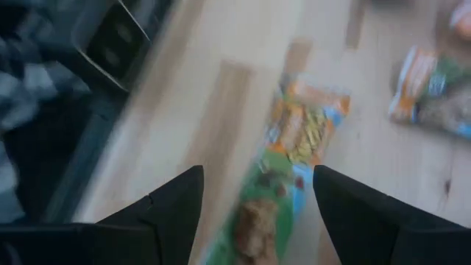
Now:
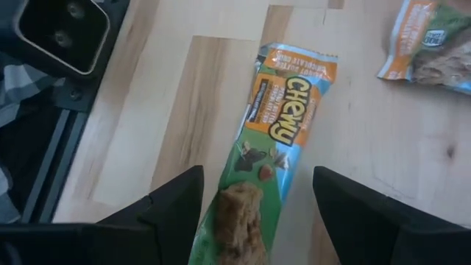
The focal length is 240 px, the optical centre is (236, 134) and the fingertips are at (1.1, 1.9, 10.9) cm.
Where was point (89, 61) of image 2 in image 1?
[123, 74]
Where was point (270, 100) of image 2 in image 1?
[290, 125]
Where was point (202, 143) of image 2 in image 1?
[224, 159]
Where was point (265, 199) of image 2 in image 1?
[280, 214]
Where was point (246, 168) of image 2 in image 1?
[264, 185]
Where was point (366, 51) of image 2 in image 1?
[376, 89]
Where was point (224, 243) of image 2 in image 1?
[240, 251]
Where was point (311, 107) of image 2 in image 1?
[326, 137]
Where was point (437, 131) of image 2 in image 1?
[436, 168]
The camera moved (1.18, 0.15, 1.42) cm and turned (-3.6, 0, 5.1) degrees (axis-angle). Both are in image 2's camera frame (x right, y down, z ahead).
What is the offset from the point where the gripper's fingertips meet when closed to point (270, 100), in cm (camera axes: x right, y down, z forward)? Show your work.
Match in image 1: (290, 125)
Lens distortion: small
Corrected for the turn = (290, 125) rotated by (3.6, 0, -5.1) degrees = (289, 105)
Disparity in x = 289 - 270 = 19 px
Pixels from centre = 289 - 236 = 53 px
Depth = (focal length * move right - pixels from centre * move ahead) / disparity = (240 * 1.18 - 53 * 1.42) / 19 = (283.2 - 75.26) / 19 = 207.94 / 19 = 10.9 cm
Right of the camera = (x - centre x) * depth / focal length = (270 - 236) * 10.9 / 240 = 1.5 cm
Down from the camera = (y - centre y) * depth / focal length = (100 - 134) * 10.9 / 240 = -1.5 cm
Offset = (right, down, depth) - fingertips = (1.5, -1.5, 10.9) - (1.1, 1.9, 10.9) = (0.4, -3.4, 0.0) cm
If I closed now, would that point be between the fingertips? no
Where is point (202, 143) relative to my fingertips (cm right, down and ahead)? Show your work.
Match in image 1: (224, 159)
Lens distortion: small
Corrected for the turn = (224, 159) rotated by (3.6, 0, -5.1) degrees = (226, 145)
Disparity in x = 226 - 202 = 24 px
Pixels from centre = 226 - 236 = -10 px
Depth = (focal length * move right - pixels from centre * move ahead) / disparity = (240 * 1.18 - (-10) * 1.42) / 24 = (283.2 - (-14.2)) / 24 = 297.4 / 24 = 12.4 cm
Right of the camera = (x - centre x) * depth / focal length = (202 - 236) * 12.4 / 240 = -1.8 cm
Down from the camera = (y - centre y) * depth / focal length = (143 - 134) * 12.4 / 240 = 0.5 cm
Offset = (right, down, depth) - fingertips = (-1.8, 0.5, 12.4) - (1.1, 1.9, 10.9) = (-2.9, -1.4, 1.5) cm
If I closed now, would that point be between the fingertips? no
